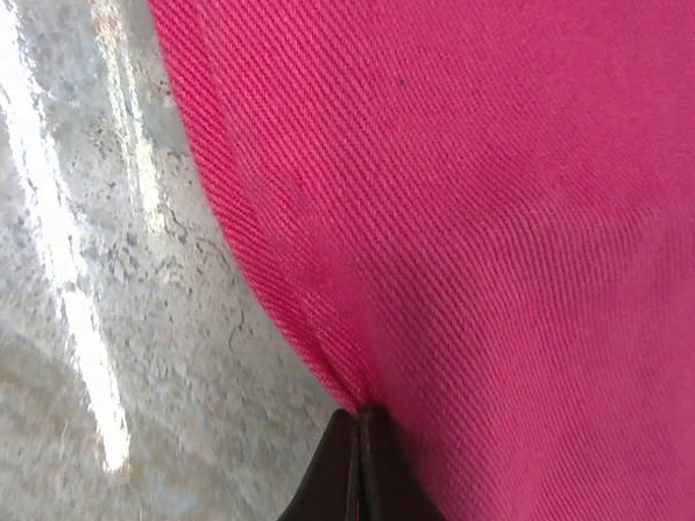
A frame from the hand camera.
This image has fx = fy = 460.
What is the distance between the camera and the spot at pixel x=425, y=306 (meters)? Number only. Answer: 0.089
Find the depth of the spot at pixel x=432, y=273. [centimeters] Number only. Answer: 8.8
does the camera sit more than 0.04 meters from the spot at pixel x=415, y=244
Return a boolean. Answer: true
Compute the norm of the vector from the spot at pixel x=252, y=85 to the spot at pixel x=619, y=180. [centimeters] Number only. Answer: 8.0
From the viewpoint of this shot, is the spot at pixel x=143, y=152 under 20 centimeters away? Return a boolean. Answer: true
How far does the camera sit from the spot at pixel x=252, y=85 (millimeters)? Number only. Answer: 85
